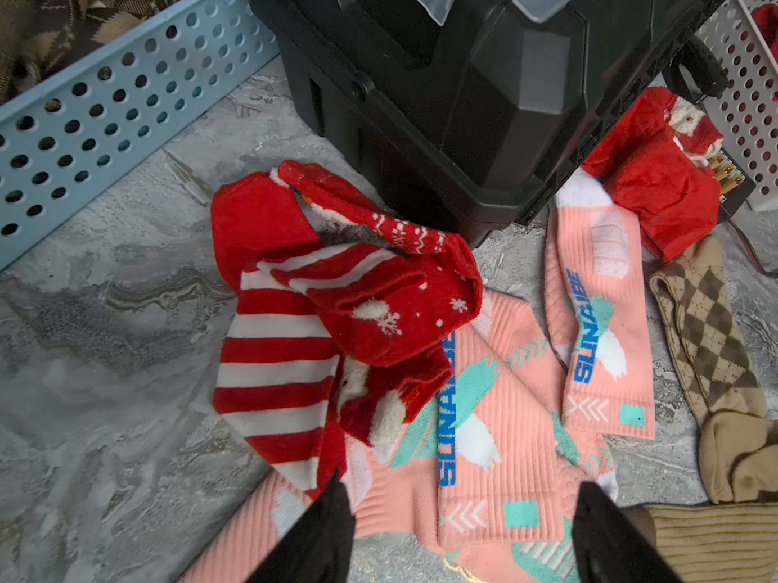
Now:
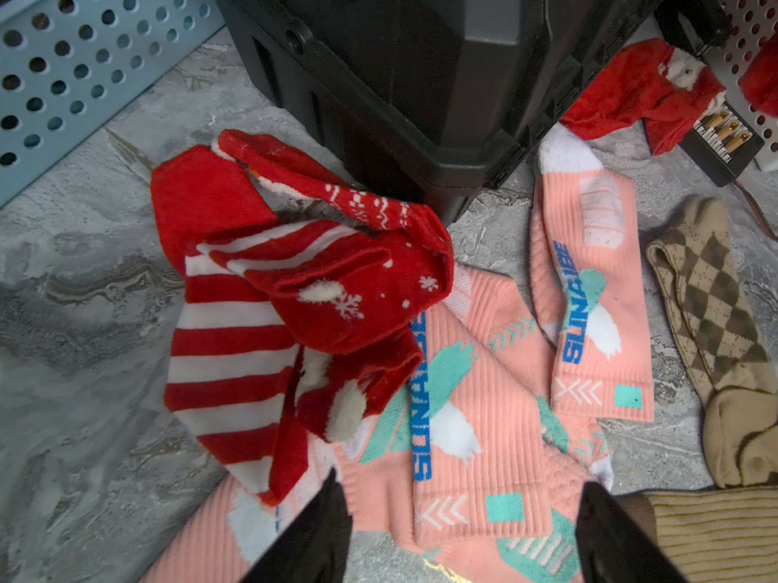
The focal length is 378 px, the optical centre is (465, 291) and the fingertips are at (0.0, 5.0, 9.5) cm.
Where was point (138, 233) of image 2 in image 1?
[190, 247]
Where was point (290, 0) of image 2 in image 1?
[358, 57]
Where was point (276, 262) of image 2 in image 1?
[328, 281]
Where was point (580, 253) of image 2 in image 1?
[590, 281]
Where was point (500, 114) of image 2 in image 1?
[535, 164]
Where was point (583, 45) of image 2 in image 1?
[605, 103]
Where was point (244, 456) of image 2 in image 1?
[291, 456]
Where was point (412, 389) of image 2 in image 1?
[440, 400]
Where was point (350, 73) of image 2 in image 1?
[406, 122]
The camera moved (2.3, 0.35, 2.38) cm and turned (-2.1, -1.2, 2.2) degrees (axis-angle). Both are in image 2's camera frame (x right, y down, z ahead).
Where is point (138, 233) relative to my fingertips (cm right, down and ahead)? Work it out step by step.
In image 1: (190, 247)
Lens distortion: small
With the camera's turn undone = (190, 247) rotated by (2.1, 1.2, -2.2) degrees = (199, 244)
Disparity in x = 199 - 138 = 61 px
Pixels from centre = 199 - 465 = -266 px
Depth = (focal length * move right - pixels from centre * move ahead) / disparity = (378 * 2.3 - (-266) * 2.38) / 61 = (869.4 - (-633.08)) / 61 = 1502.48 / 61 = 24.6 cm
Right of the camera ~ -21.3 cm
Down from the camera ~ -3.6 cm
From the fingertips = (right, down, depth) - fingertips = (-21.3, -3.6, 24.6) - (0.0, 5.0, 9.5) = (-21.3, -8.6, 15.1) cm
Is that point where the fingertips would close? no
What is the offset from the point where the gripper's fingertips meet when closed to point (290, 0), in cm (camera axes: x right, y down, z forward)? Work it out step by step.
In image 1: (358, 57)
Lens distortion: small
With the camera's turn undone = (358, 57) rotated by (2.1, 1.2, -2.2) degrees = (355, 43)
Disparity in x = 355 - 290 = 65 px
Pixels from centre = 355 - 465 = -110 px
Depth = (focal length * move right - pixels from centre * move ahead) / disparity = (378 * 2.3 - (-110) * 2.38) / 65 = (869.4 - (-261.8)) / 65 = 1131.2 / 65 = 17.4 cm
Right of the camera ~ -8.1 cm
Down from the camera ~ -12.6 cm
From the fingertips = (right, down, depth) - fingertips = (-8.1, -12.6, 17.4) - (0.0, 5.0, 9.5) = (-8.1, -17.6, 7.9) cm
Is that point where the fingertips would close? no
